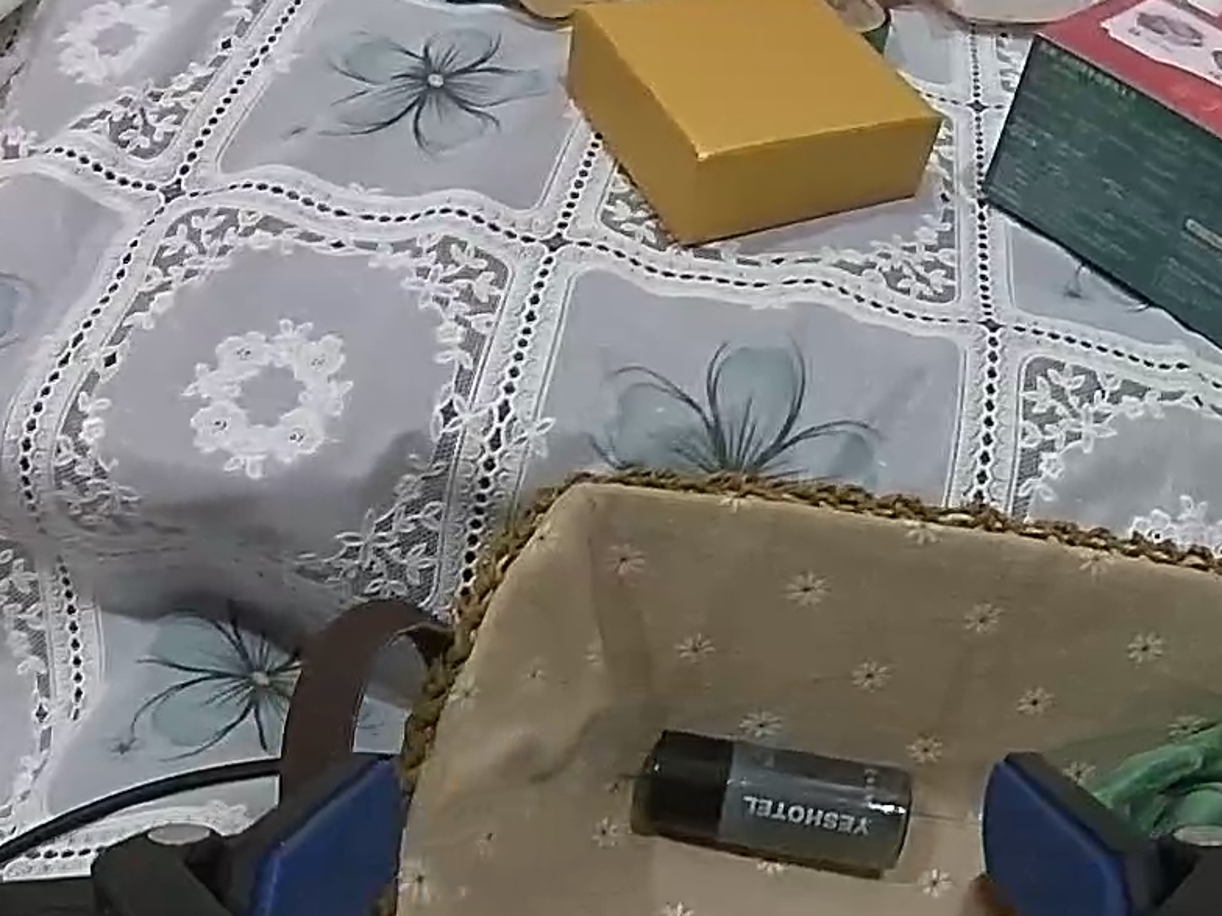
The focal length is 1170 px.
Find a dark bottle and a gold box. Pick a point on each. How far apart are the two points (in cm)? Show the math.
Dark bottle: at (776, 805), depth ≈ 29.5 cm
Gold box: at (753, 127), depth ≈ 31.5 cm
Difference in the image plane ≈ 18.4 cm
Depth difference = 31.5 - 29.5 = 2.0 cm
Distance = √(difference in the image plane² + depth difference²) = √(18.4² + 2.0²) = 18.5 cm
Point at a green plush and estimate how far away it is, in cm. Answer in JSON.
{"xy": [1190, 759], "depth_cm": 26.0}
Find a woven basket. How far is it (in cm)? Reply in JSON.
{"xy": [918, 525], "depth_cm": 28.2}
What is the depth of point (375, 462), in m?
0.277
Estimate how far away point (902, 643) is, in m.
0.296
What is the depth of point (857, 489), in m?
0.286
